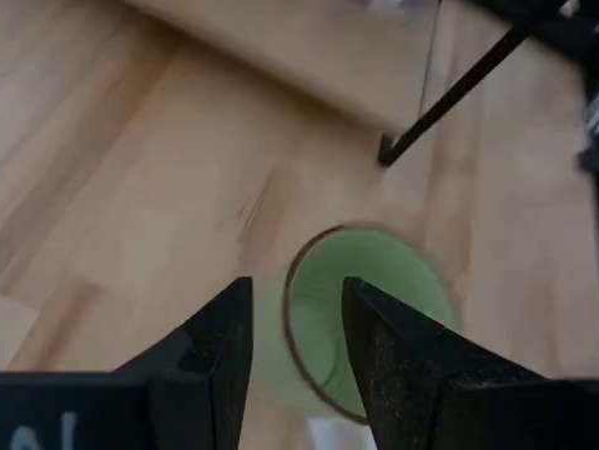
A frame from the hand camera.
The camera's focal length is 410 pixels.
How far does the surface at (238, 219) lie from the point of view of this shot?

roughly 0.289 meters

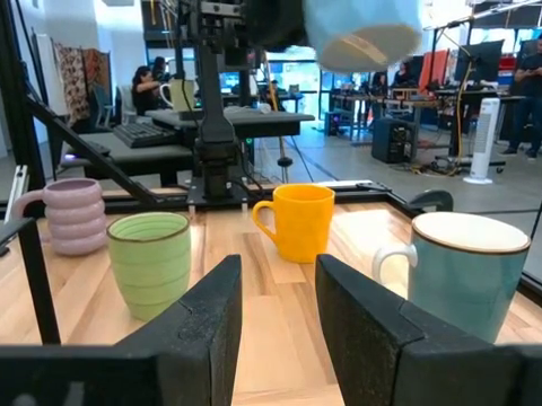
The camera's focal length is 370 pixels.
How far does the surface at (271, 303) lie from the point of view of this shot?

roughly 0.436 meters

